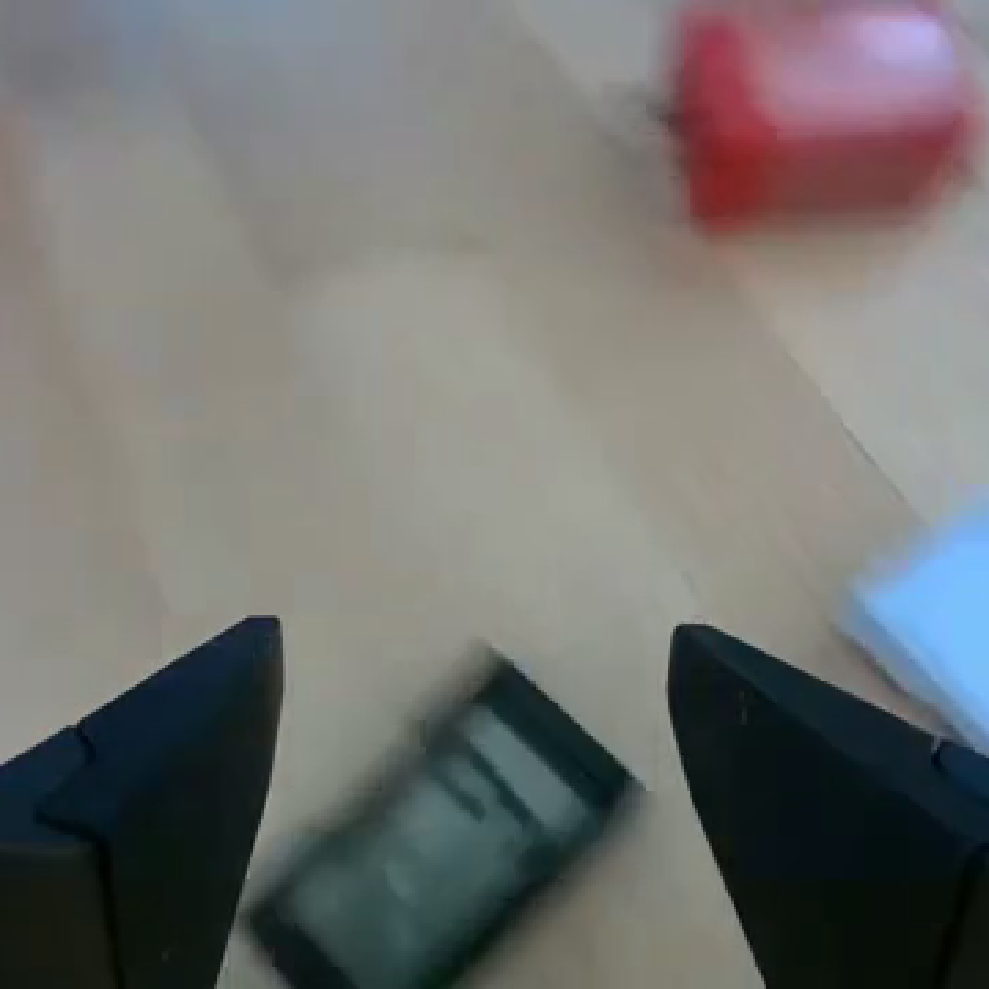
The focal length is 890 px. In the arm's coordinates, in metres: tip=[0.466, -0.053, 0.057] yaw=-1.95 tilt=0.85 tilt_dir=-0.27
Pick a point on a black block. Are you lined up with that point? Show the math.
Black block: at (446, 844)
Going straight down, the gripper lands at: (484, 748)
Gap right in the picture ≈ -0.007 m
Gap up in the picture ≈ -0.016 m
Picture right, in the arm's axes = (cos(yaw), sin(yaw)) = (cos(-1.95), sin(-1.95)) = (-0.370, -0.929)
Picture up, in the arm's axes = (-sin(yaw), cos(yaw)) = (0.929, -0.370)
Move = gap right × picture right + gap up × picture up = -0.007 × (-0.370, -0.929) + (-0.016) × (0.929, -0.370) = (-0.012, 0.012) m
Goal = tip + move = (0.466, -0.053) + (-0.012, 0.012) = (0.454, -0.041) m
Distance to move = √((-0.012)² + 0.012²) = 0.017 m
Lined up (within 0.02 m)? 0.017 < 0.02, so yes
